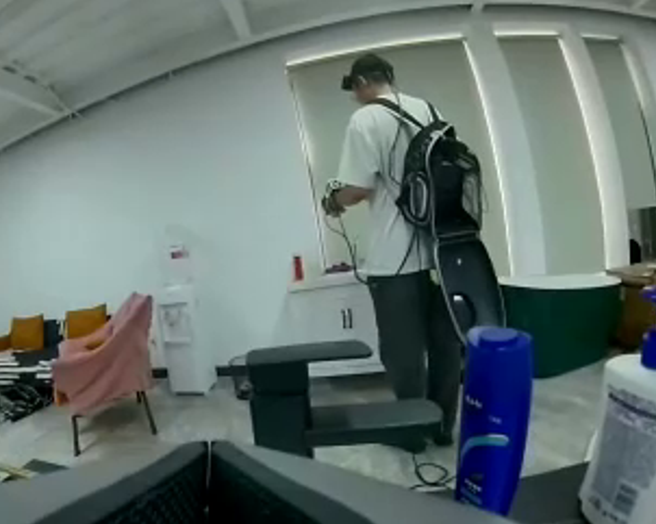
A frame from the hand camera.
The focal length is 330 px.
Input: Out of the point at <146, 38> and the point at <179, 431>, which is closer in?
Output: the point at <179, 431>
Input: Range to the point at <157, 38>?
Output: 6.8 feet
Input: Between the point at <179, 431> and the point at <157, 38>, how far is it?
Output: 9.4 feet
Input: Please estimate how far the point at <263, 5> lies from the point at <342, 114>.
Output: 3.3 feet
